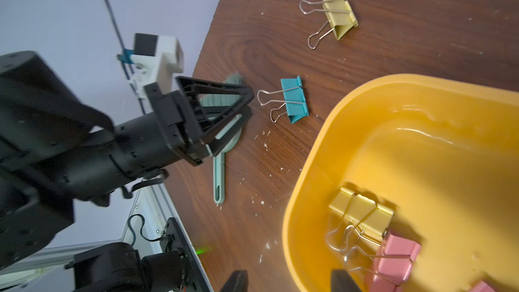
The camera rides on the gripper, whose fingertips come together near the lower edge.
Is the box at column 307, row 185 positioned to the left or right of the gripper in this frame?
Right
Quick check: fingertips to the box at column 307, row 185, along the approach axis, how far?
About 3.5 inches
